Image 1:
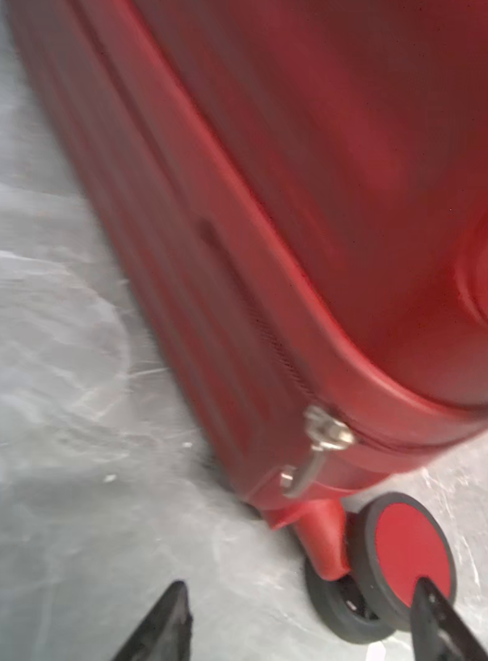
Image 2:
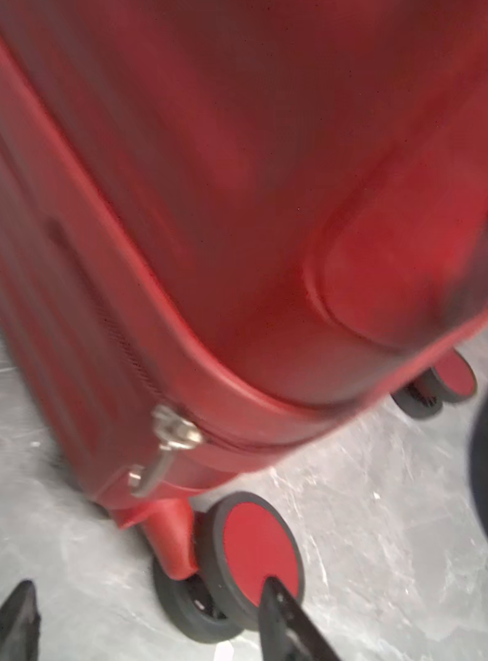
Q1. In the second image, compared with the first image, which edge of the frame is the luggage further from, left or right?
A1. right

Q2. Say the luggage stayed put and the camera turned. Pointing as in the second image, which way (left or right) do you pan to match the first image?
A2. left

